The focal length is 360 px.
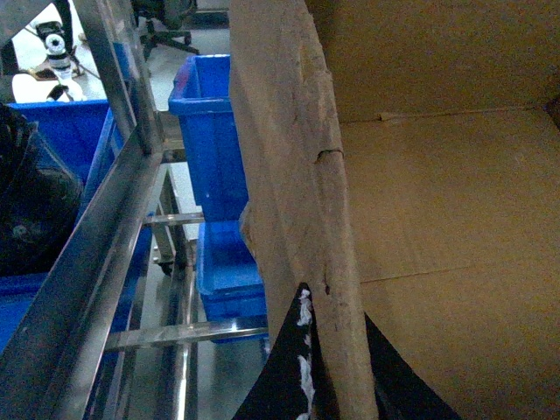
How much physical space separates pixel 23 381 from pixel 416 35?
0.404 meters

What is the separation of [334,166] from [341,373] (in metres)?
0.041

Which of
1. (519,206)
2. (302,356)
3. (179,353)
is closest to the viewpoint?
(302,356)

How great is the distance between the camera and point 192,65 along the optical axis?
592 mm

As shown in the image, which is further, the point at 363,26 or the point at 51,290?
the point at 51,290

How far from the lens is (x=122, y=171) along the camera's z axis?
0.595m

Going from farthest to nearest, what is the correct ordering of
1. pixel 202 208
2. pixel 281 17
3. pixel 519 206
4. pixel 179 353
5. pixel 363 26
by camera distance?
pixel 179 353 > pixel 202 208 > pixel 519 206 > pixel 363 26 > pixel 281 17

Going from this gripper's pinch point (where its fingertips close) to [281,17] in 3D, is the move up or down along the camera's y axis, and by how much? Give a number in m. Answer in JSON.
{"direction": "up", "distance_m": 0.076}

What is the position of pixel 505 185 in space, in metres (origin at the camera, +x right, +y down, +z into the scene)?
(0.193, -0.029, 0.312)

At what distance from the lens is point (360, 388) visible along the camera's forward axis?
6.5 centimetres

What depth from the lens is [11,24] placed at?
0.364m

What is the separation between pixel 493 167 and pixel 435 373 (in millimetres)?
195

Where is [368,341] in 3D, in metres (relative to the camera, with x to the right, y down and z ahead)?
(0.016, 0.024, 0.068)

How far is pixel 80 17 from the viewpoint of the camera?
57.9cm

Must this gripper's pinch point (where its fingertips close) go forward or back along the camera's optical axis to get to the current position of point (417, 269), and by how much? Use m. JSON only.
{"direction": "forward", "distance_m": 0.168}

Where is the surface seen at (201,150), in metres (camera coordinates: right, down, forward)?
(-0.109, -0.085, 0.442)

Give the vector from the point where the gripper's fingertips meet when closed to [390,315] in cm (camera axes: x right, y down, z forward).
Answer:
(6.4, 4.7, 15.0)

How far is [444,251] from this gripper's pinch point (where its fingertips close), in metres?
0.211

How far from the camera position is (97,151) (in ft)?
2.287

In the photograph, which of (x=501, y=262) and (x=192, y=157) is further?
(x=192, y=157)

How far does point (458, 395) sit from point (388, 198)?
0.499 feet

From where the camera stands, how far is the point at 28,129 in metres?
0.535

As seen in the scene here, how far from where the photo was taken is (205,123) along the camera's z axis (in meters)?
0.417

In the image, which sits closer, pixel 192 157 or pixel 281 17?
pixel 281 17

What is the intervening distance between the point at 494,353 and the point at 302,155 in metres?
0.242

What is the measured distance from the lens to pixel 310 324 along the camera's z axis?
0.238 ft

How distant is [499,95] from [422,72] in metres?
0.102
